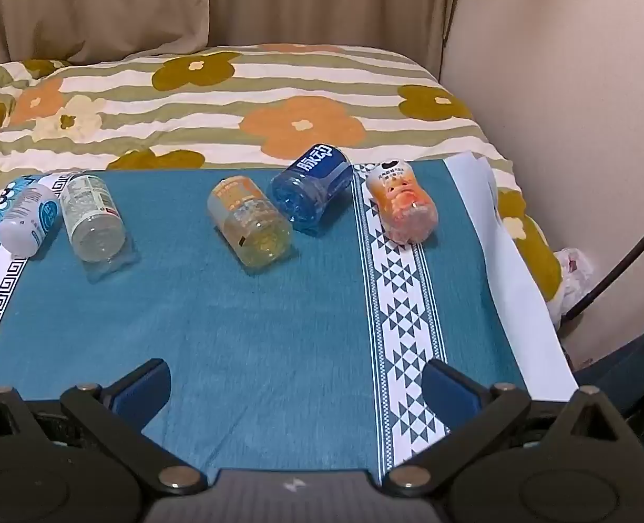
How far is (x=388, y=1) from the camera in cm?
127.1

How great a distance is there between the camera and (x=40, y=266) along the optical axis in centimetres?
37.4

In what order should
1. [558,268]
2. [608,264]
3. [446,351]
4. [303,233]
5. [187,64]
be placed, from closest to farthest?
[446,351], [303,233], [558,268], [608,264], [187,64]

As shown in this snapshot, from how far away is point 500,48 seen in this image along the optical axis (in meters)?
0.978

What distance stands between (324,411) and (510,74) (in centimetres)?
109.9

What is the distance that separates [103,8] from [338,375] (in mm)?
1551

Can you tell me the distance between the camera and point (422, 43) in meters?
1.371

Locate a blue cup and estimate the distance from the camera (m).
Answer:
(312,189), 0.394 m

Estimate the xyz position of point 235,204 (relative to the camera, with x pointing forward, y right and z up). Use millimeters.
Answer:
(371, -83, 55)

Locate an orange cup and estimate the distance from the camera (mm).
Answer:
(404, 207), 392 mm

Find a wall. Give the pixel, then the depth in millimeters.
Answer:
(604,79), 622 millimeters

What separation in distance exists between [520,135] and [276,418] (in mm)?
1031

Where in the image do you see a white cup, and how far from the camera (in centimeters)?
(26, 218), 35.2 centimeters

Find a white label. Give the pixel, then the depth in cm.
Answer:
(87,199), 36.0 cm

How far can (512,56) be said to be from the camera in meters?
0.937

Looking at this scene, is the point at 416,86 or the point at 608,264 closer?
the point at 608,264

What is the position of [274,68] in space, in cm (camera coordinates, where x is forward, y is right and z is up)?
(108.4, -13.5, 58.7)

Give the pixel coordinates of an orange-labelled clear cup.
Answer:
[249,223]

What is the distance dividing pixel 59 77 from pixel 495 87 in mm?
1479

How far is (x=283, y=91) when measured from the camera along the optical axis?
100.8 cm

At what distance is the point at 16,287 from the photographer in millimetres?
351

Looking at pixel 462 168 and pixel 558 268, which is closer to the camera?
pixel 462 168

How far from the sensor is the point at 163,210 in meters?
0.444
